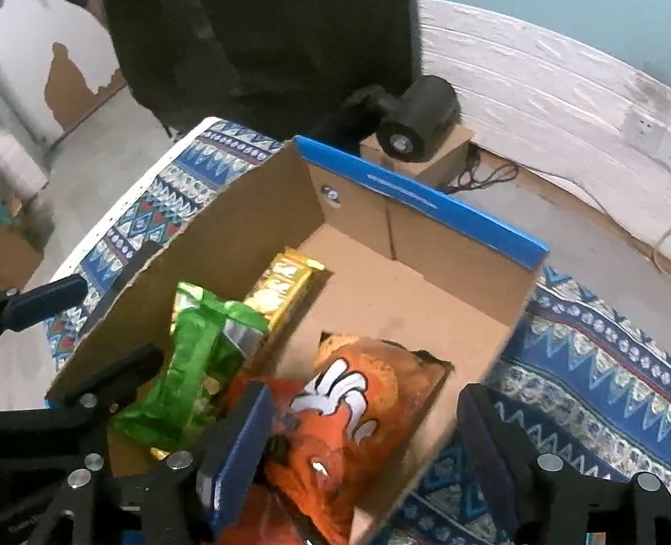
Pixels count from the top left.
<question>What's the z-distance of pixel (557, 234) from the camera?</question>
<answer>roughly 73.3 cm</answer>
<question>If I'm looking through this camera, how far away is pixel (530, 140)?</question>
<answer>roughly 73.0 cm</answer>
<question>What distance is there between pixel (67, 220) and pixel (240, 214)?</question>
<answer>roughly 143.7 cm</answer>
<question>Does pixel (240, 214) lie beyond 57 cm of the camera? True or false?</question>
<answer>false</answer>
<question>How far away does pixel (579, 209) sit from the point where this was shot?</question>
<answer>roughly 73.7 cm</answer>
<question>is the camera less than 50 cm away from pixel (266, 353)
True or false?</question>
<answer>true</answer>
